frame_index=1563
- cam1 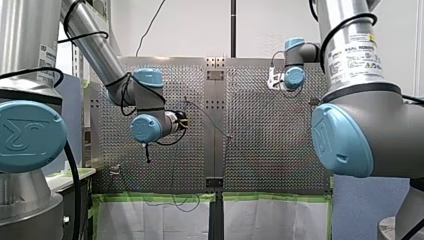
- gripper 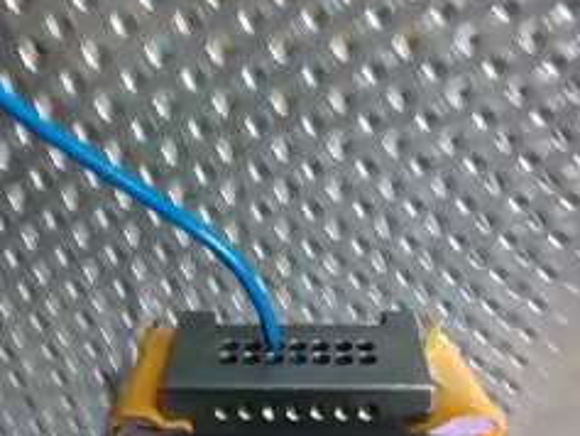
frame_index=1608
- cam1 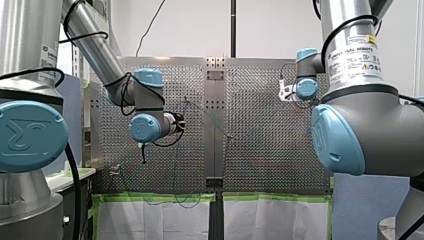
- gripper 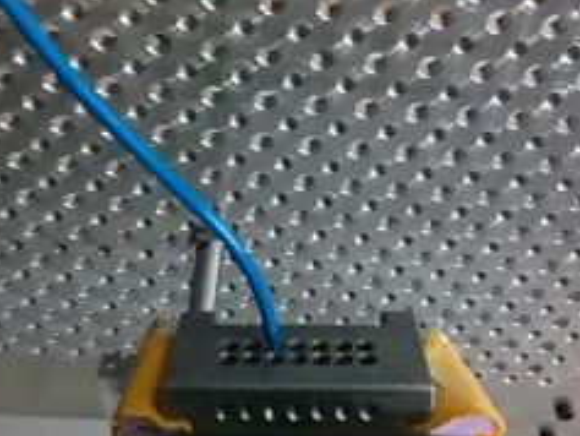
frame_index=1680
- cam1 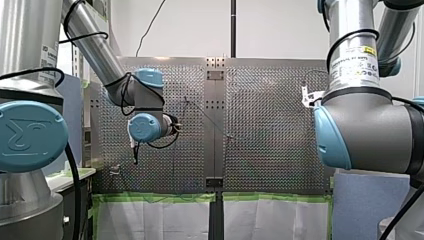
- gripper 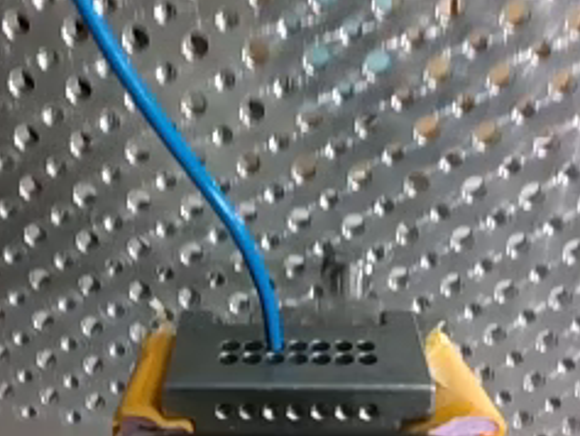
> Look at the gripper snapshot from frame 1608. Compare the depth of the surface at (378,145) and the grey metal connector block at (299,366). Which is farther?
the surface at (378,145)
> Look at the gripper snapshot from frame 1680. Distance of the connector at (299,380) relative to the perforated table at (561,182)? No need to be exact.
17 centimetres
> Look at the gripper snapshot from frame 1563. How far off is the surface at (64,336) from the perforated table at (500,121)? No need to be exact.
21 centimetres
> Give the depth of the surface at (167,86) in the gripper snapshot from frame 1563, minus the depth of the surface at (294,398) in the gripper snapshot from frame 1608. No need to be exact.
13 centimetres
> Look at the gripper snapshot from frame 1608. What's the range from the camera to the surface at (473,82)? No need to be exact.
28 centimetres
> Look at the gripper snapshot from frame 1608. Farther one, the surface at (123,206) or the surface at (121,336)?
the surface at (121,336)
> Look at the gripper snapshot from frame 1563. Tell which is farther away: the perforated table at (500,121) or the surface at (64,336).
the surface at (64,336)
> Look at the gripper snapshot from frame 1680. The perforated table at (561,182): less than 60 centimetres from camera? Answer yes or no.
yes
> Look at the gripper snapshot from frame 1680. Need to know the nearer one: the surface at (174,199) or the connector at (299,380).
the connector at (299,380)
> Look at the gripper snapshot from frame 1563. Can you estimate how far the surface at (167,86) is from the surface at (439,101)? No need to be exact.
9 centimetres
